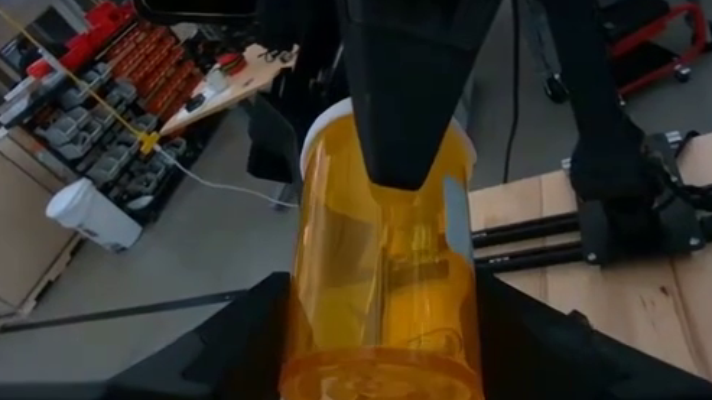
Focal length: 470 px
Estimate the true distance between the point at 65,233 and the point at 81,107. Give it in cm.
129
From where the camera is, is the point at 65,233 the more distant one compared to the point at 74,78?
Yes.
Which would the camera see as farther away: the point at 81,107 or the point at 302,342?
point at 81,107
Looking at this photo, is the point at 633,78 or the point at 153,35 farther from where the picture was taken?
point at 153,35
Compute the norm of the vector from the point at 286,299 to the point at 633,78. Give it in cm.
227
